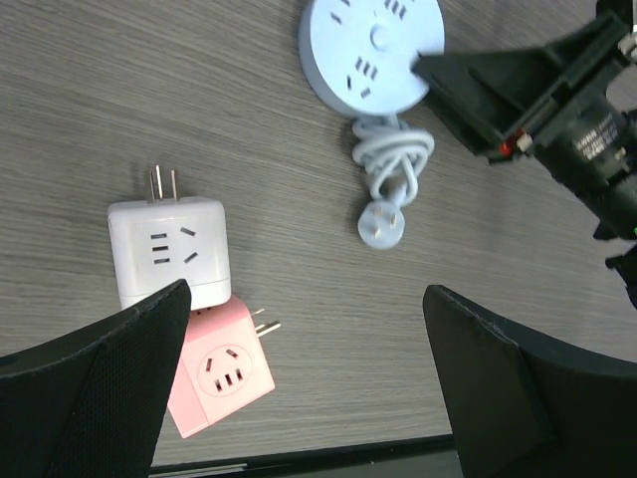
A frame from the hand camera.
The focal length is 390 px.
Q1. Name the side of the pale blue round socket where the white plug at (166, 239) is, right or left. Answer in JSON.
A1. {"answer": "left"}

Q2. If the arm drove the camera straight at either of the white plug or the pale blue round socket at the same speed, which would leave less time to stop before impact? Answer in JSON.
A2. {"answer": "the white plug"}

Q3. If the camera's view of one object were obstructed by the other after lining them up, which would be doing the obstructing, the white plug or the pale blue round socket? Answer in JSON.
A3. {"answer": "the white plug"}

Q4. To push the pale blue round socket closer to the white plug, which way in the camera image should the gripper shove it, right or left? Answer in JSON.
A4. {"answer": "left"}

